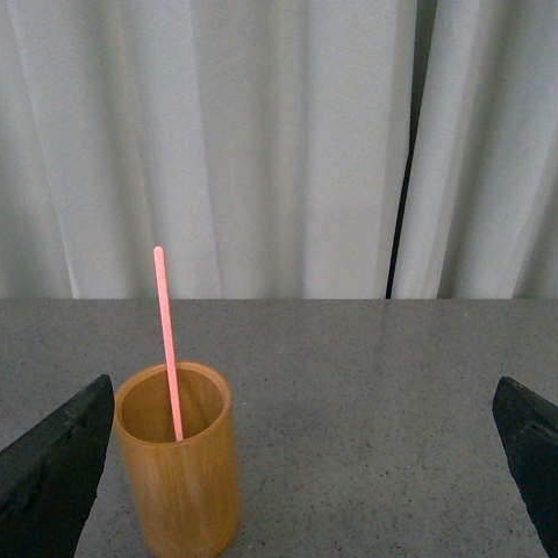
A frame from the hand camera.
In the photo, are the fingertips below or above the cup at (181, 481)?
above
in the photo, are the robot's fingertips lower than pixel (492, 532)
no
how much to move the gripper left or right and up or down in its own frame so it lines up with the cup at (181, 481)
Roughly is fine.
5 cm left / 18 cm down
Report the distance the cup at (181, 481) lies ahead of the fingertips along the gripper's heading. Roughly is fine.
~11 cm
